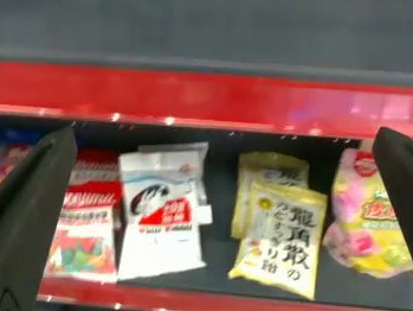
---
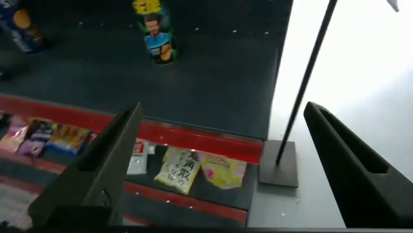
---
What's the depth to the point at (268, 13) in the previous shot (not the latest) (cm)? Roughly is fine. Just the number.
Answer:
36
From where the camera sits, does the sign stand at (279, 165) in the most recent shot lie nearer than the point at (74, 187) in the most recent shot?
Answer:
No
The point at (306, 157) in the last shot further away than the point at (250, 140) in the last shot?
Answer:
Yes
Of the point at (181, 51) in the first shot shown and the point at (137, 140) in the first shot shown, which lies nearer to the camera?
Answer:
point at (181, 51) in the first shot shown
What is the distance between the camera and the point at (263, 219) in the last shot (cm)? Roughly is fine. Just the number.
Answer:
113
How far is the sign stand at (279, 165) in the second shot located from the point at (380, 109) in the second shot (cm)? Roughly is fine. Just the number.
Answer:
75
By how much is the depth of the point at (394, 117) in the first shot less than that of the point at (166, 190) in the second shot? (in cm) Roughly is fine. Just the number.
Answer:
43
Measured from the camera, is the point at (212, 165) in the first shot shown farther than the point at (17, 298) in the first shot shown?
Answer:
Yes
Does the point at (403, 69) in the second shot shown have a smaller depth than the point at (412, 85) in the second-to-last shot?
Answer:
No
